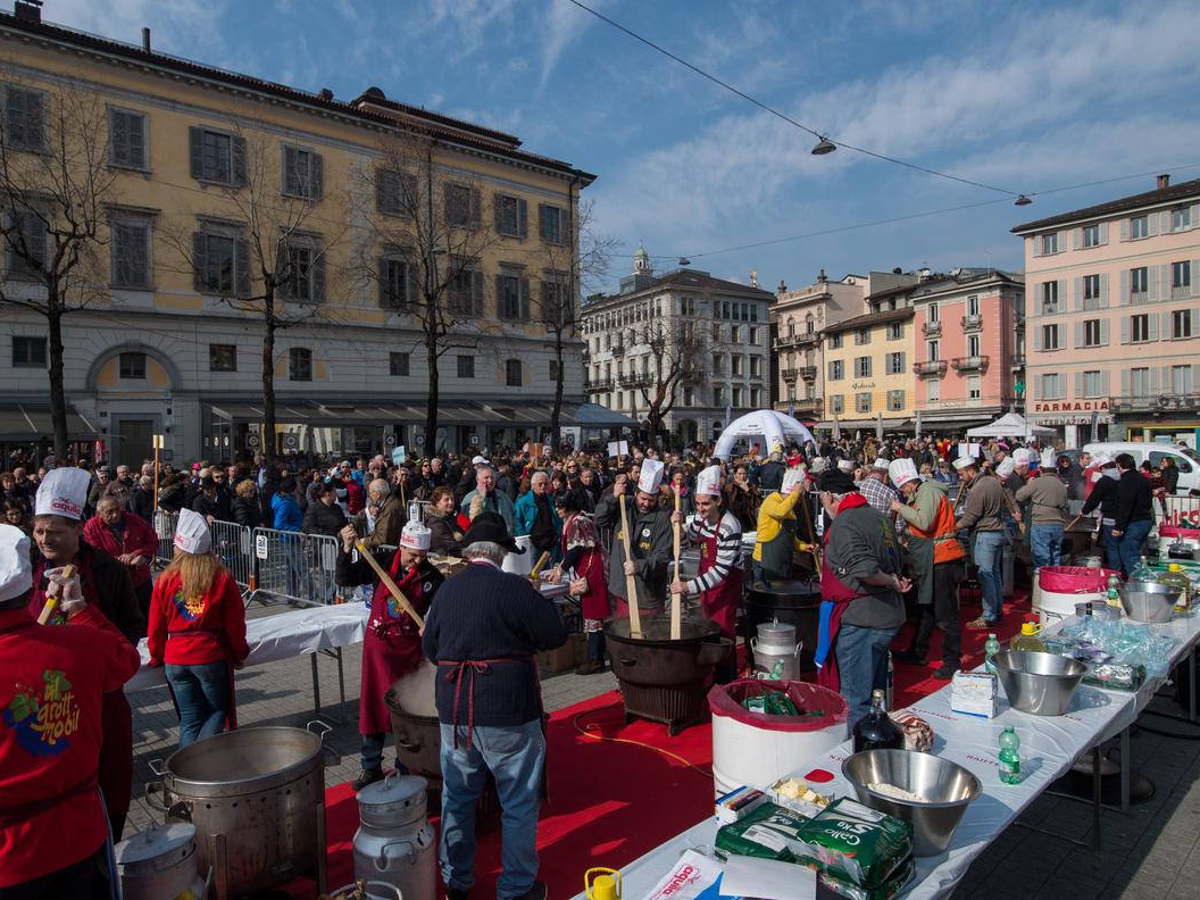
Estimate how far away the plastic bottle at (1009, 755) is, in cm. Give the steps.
Endpoints: (1009, 726), (1009, 784)
Real size: about 26.3 cm
Size in pixels = 784 - 726 = 58 px
Focal length: about 790 px
Depth = focal length * real size / size in pixels = 790 * 26.3 / 58 = 358.2 cm
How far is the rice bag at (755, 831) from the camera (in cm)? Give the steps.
Endpoints: (715, 850), (808, 819)
Real size: about 33.4 cm
Size in pixels = sqrt((808 - 715)^2 + (850 - 819)^2) = 98 px
Depth = focal length * real size / size in pixels = 790 * 33.4 / 98 = 269.2 cm
